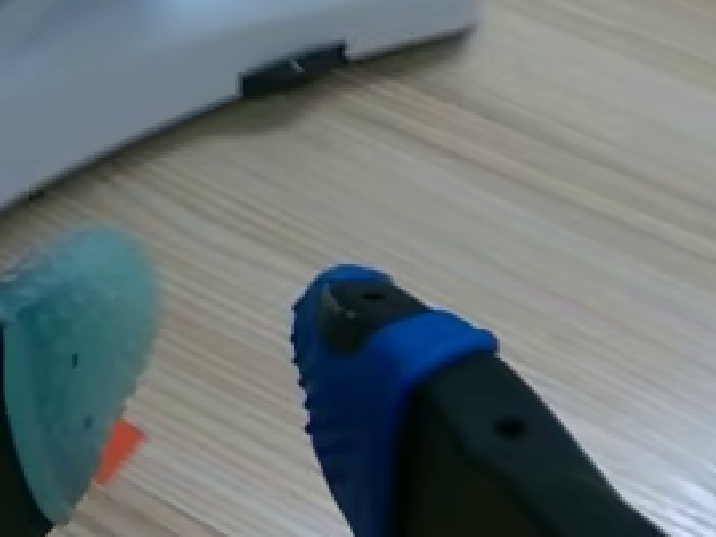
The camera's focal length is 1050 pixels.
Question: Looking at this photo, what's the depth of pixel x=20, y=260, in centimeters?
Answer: Approximately 32.6cm.

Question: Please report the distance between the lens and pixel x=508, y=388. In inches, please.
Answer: Approximately 3.7in.

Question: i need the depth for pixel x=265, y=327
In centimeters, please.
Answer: Approximately 32.2cm.

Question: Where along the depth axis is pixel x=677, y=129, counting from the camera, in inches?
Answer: Approximately 15.7in.

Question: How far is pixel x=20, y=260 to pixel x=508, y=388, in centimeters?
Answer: Approximately 26.0cm.

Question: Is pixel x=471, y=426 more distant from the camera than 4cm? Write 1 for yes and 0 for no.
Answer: 1

